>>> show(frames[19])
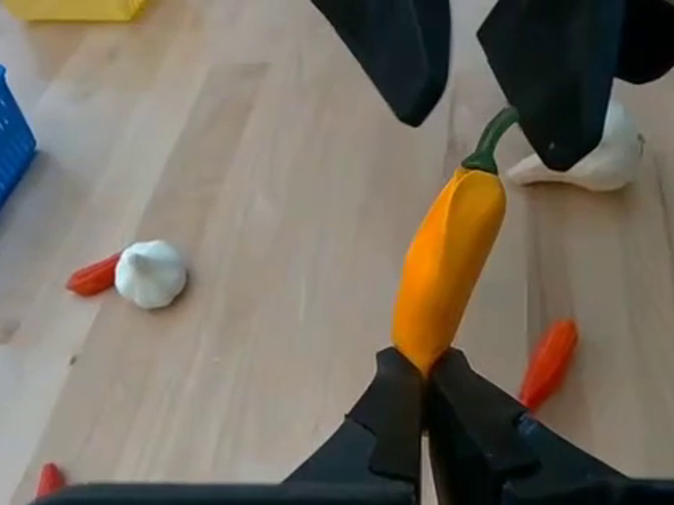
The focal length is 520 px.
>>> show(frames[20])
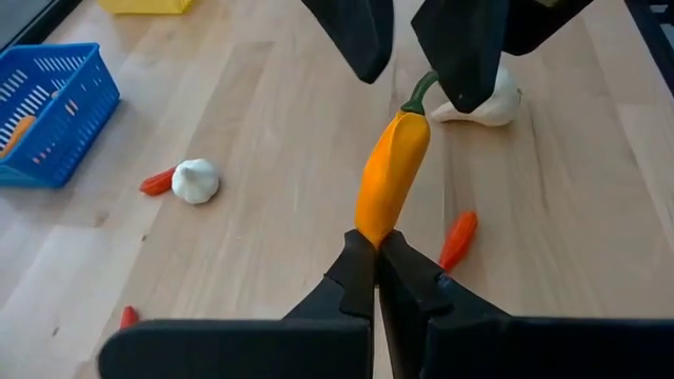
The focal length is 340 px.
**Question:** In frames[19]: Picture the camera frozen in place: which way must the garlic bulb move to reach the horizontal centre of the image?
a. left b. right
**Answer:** b

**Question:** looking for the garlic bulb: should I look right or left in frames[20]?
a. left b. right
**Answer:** a

